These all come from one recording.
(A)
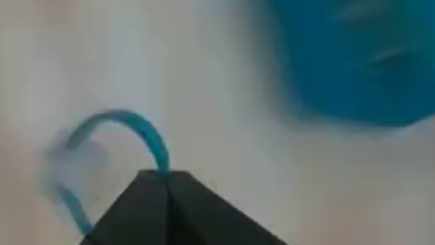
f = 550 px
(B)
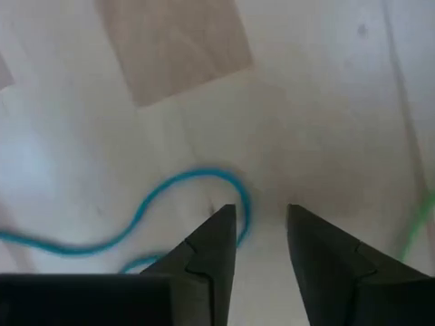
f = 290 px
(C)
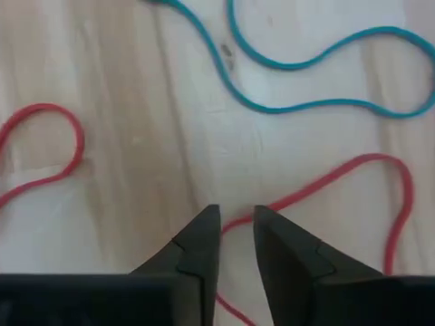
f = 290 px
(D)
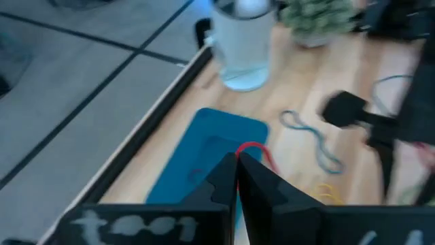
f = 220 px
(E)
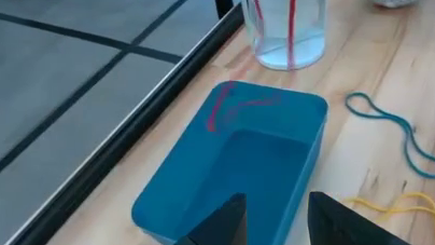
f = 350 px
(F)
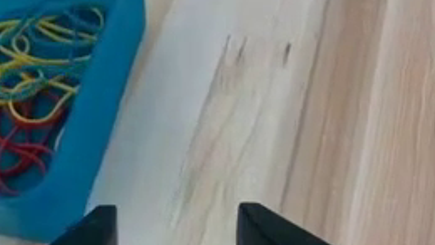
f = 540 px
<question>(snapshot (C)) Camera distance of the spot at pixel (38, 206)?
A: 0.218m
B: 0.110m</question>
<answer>B: 0.110m</answer>
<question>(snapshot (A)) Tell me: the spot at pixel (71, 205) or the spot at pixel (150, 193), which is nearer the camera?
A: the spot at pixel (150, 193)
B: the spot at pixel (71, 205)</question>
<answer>A: the spot at pixel (150, 193)</answer>
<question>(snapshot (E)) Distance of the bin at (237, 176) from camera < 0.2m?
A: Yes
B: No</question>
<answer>B: No</answer>
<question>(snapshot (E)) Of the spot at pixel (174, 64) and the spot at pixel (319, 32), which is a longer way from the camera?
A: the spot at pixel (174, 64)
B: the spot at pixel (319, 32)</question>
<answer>A: the spot at pixel (174, 64)</answer>
